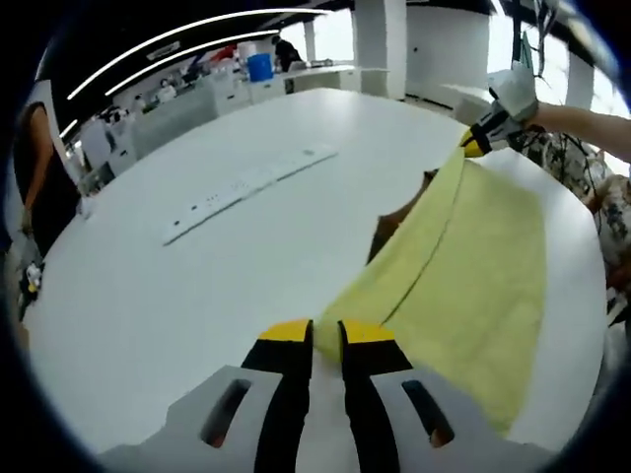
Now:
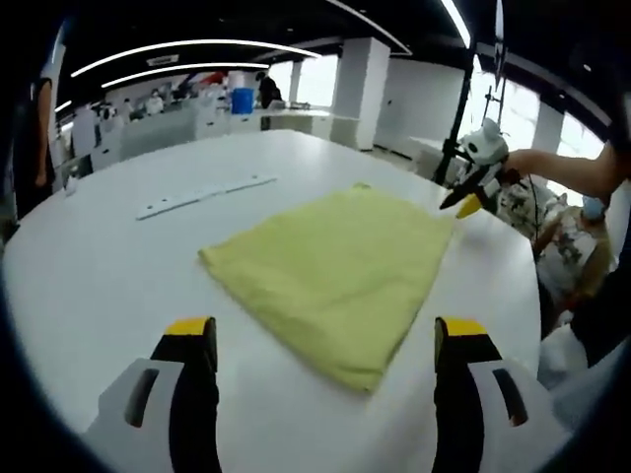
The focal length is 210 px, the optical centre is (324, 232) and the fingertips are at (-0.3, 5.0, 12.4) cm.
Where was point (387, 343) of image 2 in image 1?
[519, 385]
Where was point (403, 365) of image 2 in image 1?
[533, 407]
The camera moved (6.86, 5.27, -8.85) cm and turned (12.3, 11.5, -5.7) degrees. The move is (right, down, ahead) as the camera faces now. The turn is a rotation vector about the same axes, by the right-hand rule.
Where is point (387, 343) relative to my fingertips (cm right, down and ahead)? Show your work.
Match in image 1: (519, 385)
Lens distortion: too large to triangulate
Depth ≈ 16.1 cm
Right of the camera ≈ 5.7 cm
Down from the camera ≈ 9.9 cm
Offset = (right, down, depth) - fingertips = (5.7, 9.9, 16.1) - (-0.3, 5.0, 12.4) = (6.0, 4.9, 3.7) cm
Would the fingertips close on that exact spot? no
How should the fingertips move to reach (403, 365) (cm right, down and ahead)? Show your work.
Match in image 1: (533, 407)
Lens distortion: too large to triangulate
Depth ≈ 14.4 cm
Right of the camera ≈ 6.8 cm
Down from the camera ≈ 11.4 cm
Offset = (right, down, depth) - fingertips = (6.8, 11.4, 14.4) - (-0.3, 5.0, 12.4) = (7.1, 6.4, 2.0) cm
Would the fingertips close on that exact spot? no
